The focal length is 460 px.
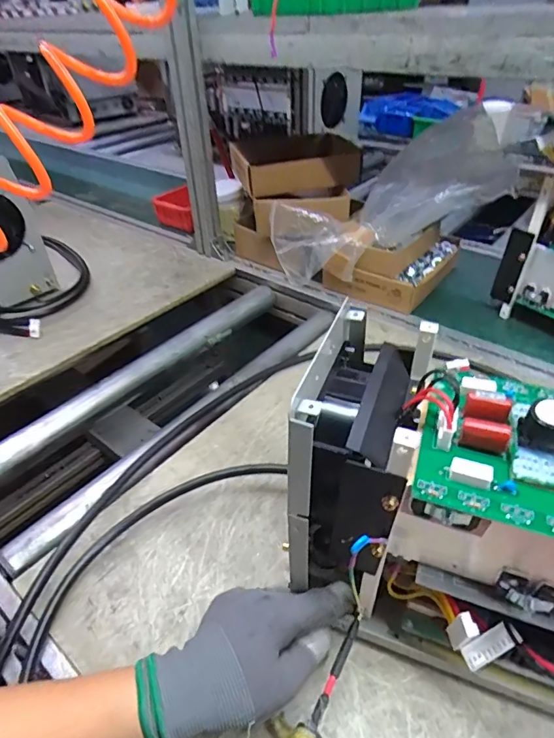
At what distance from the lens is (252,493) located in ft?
1.634

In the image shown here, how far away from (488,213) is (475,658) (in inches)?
47.00

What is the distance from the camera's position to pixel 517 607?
0.299 m

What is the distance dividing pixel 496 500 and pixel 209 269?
0.766 metres

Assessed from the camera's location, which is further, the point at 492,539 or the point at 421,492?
the point at 492,539

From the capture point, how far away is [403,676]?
360 mm

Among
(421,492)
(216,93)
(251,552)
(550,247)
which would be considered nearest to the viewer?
(421,492)

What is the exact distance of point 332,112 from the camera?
1.385m

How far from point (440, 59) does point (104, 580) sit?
684mm

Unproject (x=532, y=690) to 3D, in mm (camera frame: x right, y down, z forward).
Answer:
(185, 233, 330)

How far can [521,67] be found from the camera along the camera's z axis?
0.515 meters

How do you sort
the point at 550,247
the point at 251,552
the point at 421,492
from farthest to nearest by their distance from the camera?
the point at 550,247 > the point at 251,552 > the point at 421,492

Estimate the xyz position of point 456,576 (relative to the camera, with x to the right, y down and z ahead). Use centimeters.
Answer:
(12.5, 14.4, 31.6)

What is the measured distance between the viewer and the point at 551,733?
330mm

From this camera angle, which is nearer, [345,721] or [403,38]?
[345,721]

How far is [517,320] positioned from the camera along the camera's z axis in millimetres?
745

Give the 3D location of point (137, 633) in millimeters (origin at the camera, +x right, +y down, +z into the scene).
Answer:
(-119, 227, 390)

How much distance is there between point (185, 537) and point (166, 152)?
1680mm

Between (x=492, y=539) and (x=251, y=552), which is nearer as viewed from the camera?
(x=492, y=539)

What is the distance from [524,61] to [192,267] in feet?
2.087

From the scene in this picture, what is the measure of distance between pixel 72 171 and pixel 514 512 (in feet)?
6.164

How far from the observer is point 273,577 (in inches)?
16.57

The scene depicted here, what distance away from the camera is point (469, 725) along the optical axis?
1.095 feet
